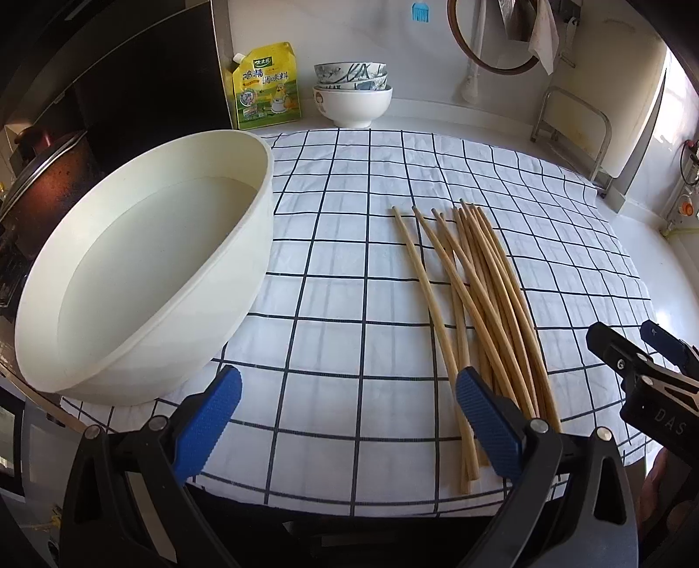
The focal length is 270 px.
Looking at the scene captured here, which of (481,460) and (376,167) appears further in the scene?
(376,167)

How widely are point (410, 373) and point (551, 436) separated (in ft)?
0.35

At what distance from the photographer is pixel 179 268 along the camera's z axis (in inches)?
7.09

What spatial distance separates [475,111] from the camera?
429 mm

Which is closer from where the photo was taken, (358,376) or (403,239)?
(358,376)

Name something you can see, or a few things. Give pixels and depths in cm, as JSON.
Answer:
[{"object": "large white basin", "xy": [144, 280], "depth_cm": 17.4}, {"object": "dark grid", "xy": [350, 271], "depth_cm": 20.8}, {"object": "yellow seasoning pouch", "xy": [267, 88], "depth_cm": 38.1}]

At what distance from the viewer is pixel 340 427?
13.9 cm

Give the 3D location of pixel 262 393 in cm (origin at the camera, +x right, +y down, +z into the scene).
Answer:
(-5.3, 6.2, 15.1)

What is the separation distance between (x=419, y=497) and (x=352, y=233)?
0.21 m

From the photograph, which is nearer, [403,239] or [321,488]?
[321,488]

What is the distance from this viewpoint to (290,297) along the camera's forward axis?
19.5 centimetres

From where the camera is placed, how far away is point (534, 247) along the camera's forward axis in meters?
0.23

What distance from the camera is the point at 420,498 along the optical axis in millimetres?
112

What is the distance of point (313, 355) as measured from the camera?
168 mm

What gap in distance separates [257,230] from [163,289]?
3.91 inches

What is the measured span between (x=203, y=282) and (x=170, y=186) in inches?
9.79

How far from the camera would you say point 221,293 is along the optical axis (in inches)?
4.91

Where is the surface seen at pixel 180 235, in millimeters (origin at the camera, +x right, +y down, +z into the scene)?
(-153, -52, 203)
